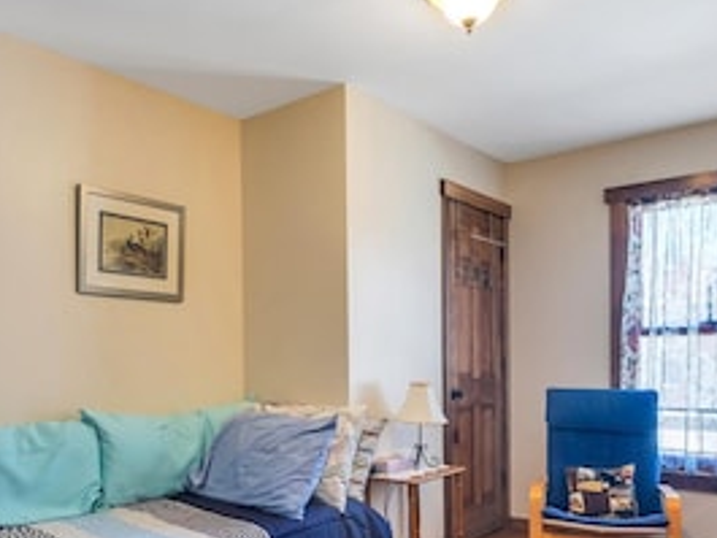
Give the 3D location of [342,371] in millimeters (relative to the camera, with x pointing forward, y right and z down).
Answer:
(3319, -95, 519)

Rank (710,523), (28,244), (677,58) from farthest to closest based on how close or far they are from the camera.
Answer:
(710,523) > (677,58) > (28,244)

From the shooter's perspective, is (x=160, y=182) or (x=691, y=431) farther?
(x=691, y=431)

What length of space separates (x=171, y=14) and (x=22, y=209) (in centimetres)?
99

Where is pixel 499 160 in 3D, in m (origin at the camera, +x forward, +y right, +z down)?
(4.85, 0.91, -0.69)

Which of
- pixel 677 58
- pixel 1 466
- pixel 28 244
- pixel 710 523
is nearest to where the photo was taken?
pixel 1 466

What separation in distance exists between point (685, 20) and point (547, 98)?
860 millimetres

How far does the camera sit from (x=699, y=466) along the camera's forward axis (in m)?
3.98

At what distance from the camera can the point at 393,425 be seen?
358 centimetres

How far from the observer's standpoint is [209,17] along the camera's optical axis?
277 centimetres

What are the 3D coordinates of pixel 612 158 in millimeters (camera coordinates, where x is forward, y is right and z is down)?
(4502, 1529, -641)

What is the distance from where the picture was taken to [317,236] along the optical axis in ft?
11.4

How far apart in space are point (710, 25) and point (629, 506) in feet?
7.26

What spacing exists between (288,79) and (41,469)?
82.0 inches

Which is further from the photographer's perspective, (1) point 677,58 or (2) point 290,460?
(1) point 677,58

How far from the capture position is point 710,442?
398 centimetres

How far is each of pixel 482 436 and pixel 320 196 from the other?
1.92m

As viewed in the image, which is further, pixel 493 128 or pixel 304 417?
pixel 493 128

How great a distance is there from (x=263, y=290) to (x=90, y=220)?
100 cm

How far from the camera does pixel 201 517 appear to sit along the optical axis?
246cm

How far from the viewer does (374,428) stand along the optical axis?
309 centimetres

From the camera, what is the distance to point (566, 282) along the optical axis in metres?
4.56

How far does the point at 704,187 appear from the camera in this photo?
4.13 meters
